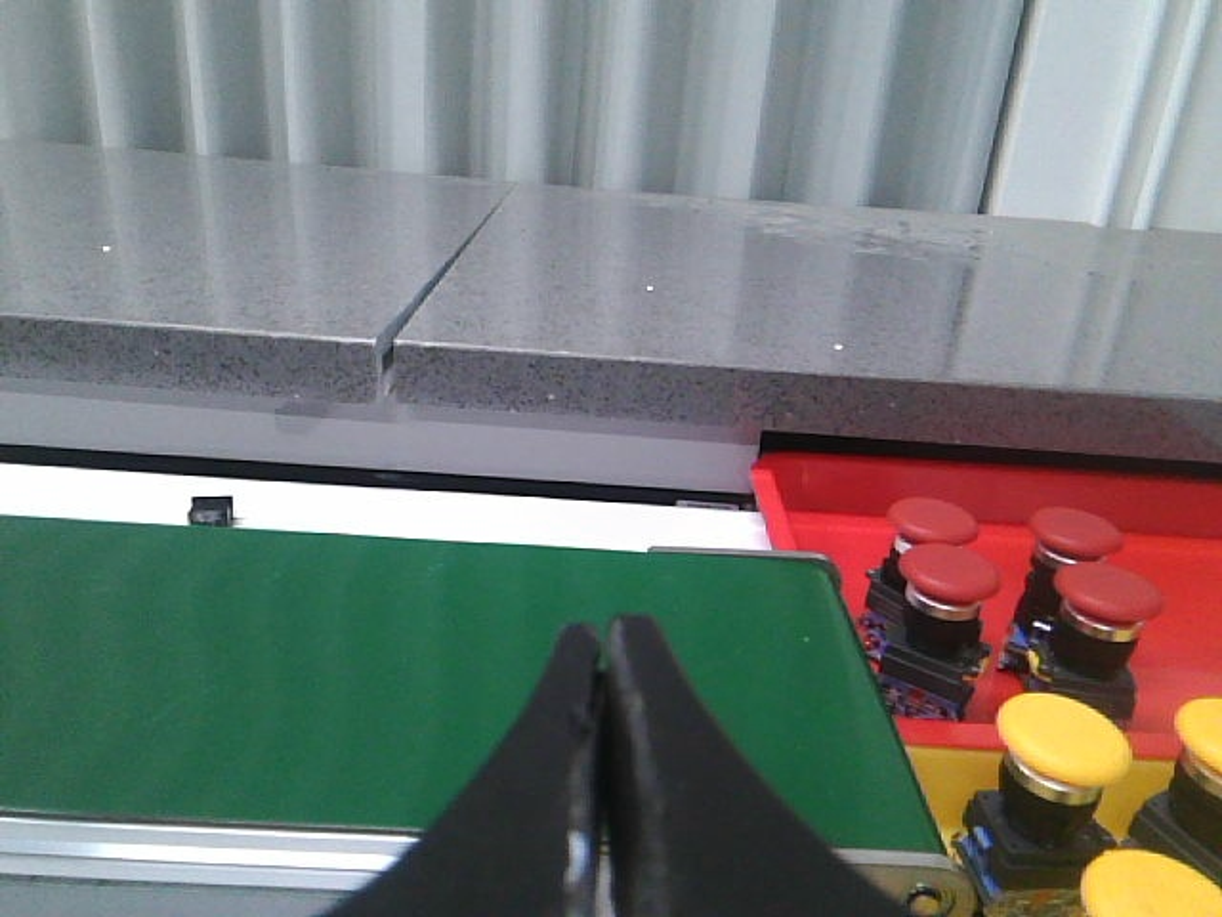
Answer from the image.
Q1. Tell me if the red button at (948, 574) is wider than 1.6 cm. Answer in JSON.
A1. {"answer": true}

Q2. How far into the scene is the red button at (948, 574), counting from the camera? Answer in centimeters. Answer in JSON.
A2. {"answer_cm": 36.7}

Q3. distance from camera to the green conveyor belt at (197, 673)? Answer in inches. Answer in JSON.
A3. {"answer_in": 11.8}

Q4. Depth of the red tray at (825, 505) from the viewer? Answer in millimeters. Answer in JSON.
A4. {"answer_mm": 572}

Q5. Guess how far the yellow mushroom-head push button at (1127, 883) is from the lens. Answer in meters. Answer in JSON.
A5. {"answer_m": 0.237}

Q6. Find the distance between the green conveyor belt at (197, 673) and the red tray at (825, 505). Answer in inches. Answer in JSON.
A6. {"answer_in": 15.0}

